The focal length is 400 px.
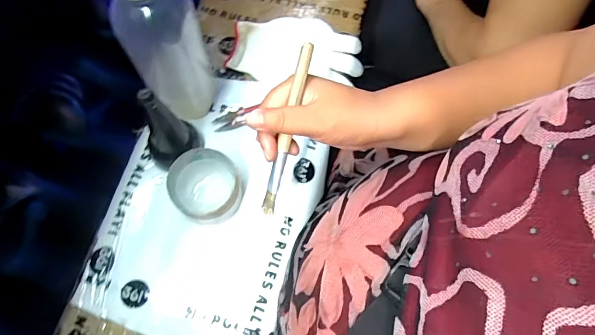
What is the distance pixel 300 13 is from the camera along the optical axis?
618 mm

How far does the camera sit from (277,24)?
1.947 ft

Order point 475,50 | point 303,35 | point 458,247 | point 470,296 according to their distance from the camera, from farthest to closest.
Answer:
1. point 303,35
2. point 475,50
3. point 458,247
4. point 470,296

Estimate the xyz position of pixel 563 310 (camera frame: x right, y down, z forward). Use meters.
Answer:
(0.111, 0.059, 0.165)

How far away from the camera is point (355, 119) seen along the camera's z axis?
33.3cm

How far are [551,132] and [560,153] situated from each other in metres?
0.014

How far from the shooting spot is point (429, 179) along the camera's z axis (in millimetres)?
330

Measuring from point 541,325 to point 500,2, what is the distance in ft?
1.401

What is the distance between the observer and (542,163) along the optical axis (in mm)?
204

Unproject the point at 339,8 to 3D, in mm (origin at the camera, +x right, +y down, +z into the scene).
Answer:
(66, -250, 623)

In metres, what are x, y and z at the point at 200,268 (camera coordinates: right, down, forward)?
(-0.118, 0.124, 0.486)

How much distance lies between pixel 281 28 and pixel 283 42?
24 mm

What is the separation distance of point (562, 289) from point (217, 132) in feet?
1.462

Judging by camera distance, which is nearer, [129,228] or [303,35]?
[129,228]

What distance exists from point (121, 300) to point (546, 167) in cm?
45.5

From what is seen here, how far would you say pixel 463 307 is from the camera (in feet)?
0.658

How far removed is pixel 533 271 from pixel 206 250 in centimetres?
38.5

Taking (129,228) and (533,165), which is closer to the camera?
(533,165)

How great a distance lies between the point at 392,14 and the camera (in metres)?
0.795

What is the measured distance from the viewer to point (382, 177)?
369 mm

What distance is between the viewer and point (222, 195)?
19.75 inches

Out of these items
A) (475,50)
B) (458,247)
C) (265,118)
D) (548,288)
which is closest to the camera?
(548,288)

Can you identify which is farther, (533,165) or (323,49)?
(323,49)
